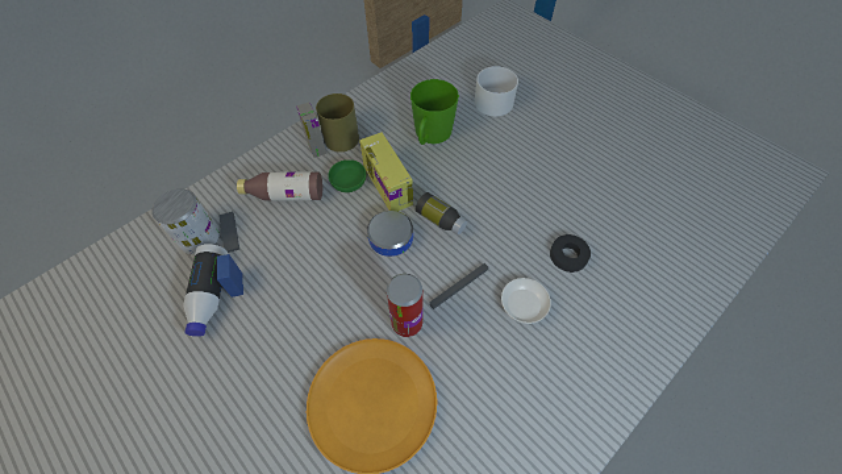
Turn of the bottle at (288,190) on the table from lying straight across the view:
0 degrees
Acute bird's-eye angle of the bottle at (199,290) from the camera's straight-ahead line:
3 degrees
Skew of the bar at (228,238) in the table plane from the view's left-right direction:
71 degrees
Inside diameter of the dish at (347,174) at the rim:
7.3 cm
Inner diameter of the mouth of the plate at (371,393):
19.3 cm
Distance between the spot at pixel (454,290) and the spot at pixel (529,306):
13.1 cm
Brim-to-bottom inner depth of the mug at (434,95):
9.1 cm
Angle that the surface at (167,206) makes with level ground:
0 degrees
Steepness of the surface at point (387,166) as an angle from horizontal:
0 degrees
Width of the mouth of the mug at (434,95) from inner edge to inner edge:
9.5 cm
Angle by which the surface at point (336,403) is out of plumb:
90 degrees
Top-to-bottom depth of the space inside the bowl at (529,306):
1.7 cm
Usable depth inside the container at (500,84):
5.8 cm
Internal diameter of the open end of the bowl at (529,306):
8.1 cm
